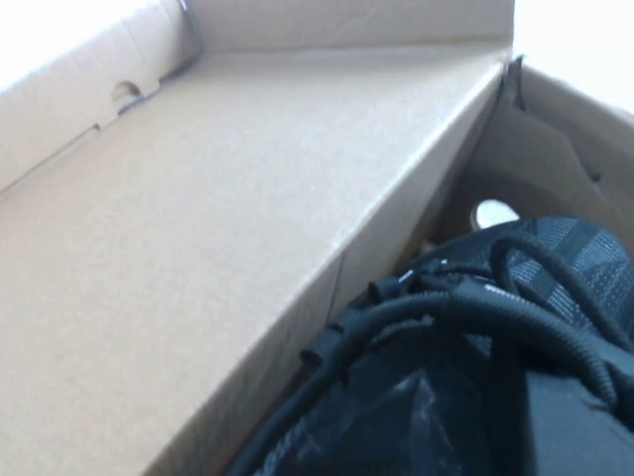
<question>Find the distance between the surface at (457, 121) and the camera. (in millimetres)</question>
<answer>235 mm or so.</answer>
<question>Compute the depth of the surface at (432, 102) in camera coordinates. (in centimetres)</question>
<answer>Close to 24.3 cm.</answer>
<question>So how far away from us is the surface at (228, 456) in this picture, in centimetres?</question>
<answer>That's 19.2 cm.</answer>
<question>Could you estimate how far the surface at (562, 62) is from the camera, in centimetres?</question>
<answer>25.4 cm, roughly.</answer>
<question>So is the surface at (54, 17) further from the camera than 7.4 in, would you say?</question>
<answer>yes</answer>
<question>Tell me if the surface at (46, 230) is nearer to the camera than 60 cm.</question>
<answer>yes</answer>
